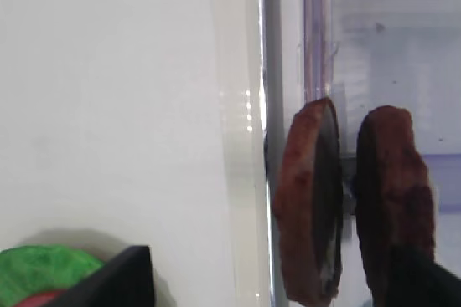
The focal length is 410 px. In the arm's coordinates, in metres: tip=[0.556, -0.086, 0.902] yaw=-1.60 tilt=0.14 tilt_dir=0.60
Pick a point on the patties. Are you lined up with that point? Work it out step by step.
Patties: at (308, 212)
Where the gripper would land: (274, 241)
Offset right in the image: about 0.011 m
Offset up in the image: about 0.012 m
Image right, in the arm's axes = (cos(yaw), sin(yaw)) = (cos(-1.60), sin(-1.60)) = (-0.029, -1.000)
Image up, in the arm's axes = (-sin(yaw), cos(yaw)) = (1.000, -0.029)
Move = offset right * image right + offset up * image up = 0.011 * (-0.029, -1.000) + 0.012 * (1.000, -0.029) = (0.012, -0.011) m
Goal = tip + move = (0.556, -0.086) + (0.012, -0.011) = (0.568, -0.097) m
Length of the move = sqrt(0.012^2 + (-0.011)^2) = 0.016 m
Lined up (within 0.02 m)? 0.016 < 0.02, so yes
